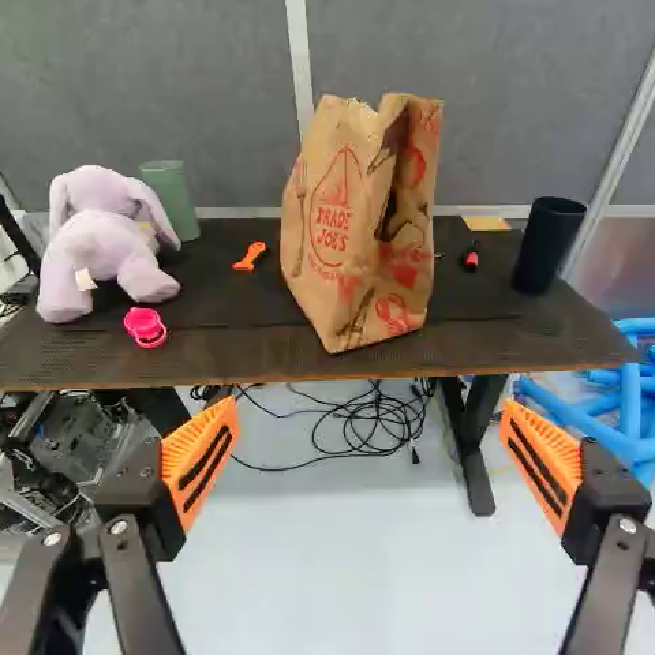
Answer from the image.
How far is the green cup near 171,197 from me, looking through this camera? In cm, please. Approximately 73.2 centimeters.
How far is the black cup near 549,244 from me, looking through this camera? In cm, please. Approximately 58.1 centimeters.
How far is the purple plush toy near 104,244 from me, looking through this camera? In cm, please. Approximately 54.4 centimeters.
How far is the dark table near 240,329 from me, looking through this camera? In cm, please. Approximately 56.7 centimeters.
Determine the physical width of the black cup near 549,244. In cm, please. 7.8 centimeters
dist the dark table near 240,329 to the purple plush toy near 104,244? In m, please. Straight line: 0.267 meters.
